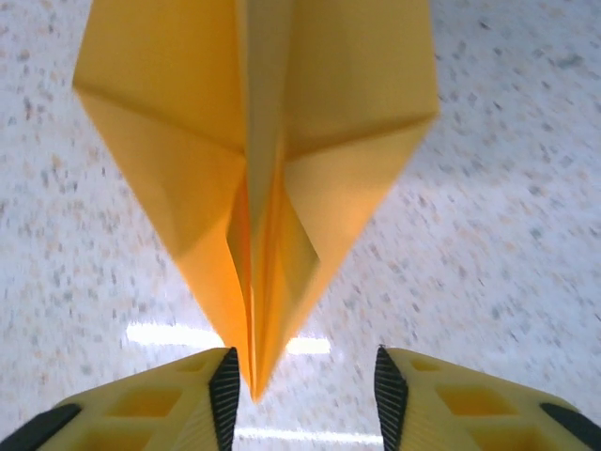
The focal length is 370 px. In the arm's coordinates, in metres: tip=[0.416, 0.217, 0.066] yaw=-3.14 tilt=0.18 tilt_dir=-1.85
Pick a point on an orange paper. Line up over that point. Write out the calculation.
Orange paper: pixel (259, 122)
Going straight down, the gripper lands at: (300, 293)
Offset right in the picture: about -0.013 m
Offset up in the picture: about 0.059 m
Picture right, in the arm's axes = (cos(yaw), sin(yaw)) = (cos(-3.14), sin(-3.14)) = (-1.000, -0.002)
Picture up, in the arm's axes = (-sin(yaw), cos(yaw)) = (0.002, -1.000)
Move = offset right * picture right + offset up * picture up = -0.013 * (-1.000, -0.002) + 0.059 * (0.002, -1.000) = (0.013, -0.059) m
New position = tip + move = (0.416, 0.217) + (0.013, -0.059) = (0.429, 0.158) m
Length of the move = sqrt(0.013^2 + (-0.059)^2) = 0.060 m
Lined up before the move (within 0.02 m)? 0.060 >= 0.02, so no
